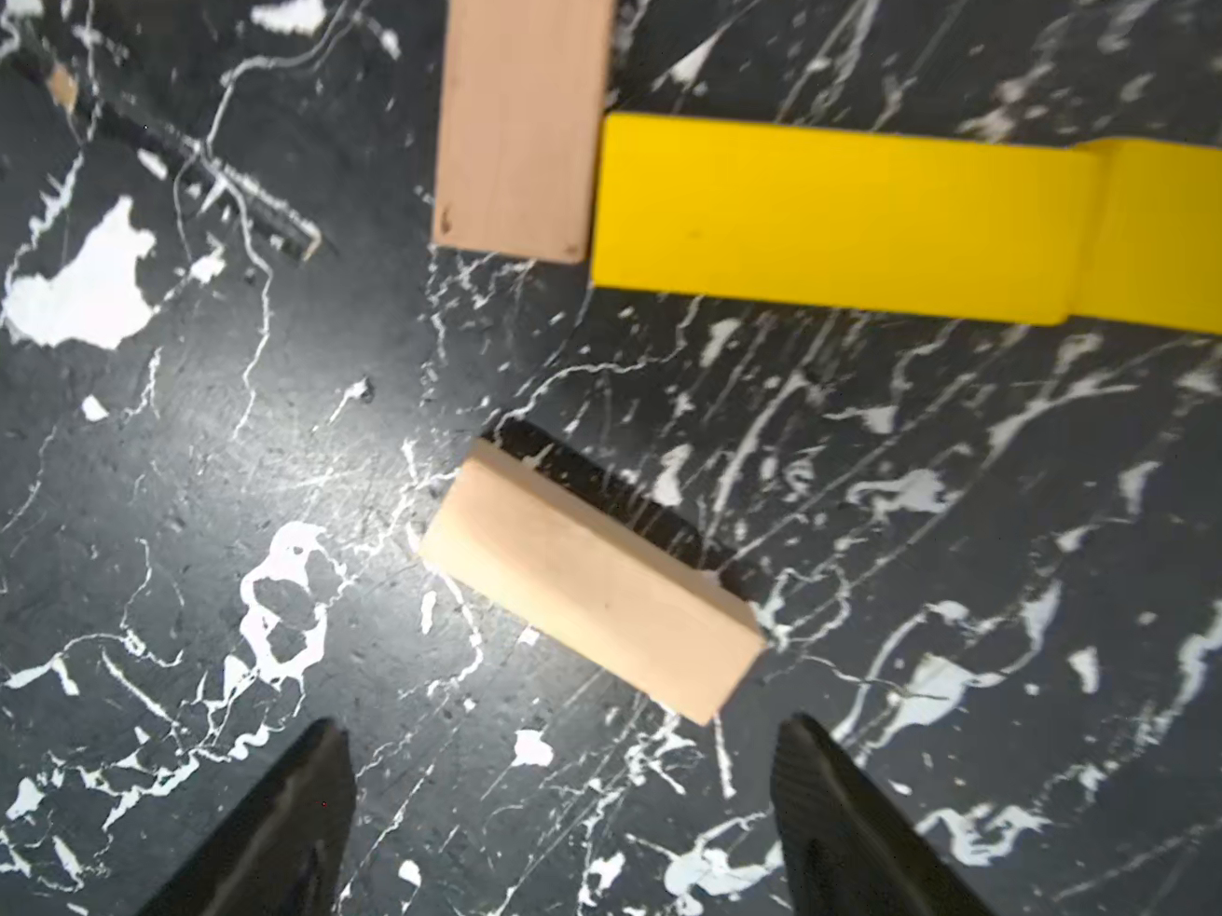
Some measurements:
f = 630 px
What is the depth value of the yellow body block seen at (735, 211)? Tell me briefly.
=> The z-distance from the camera to the yellow body block seen at (735, 211) is 0.116 meters.
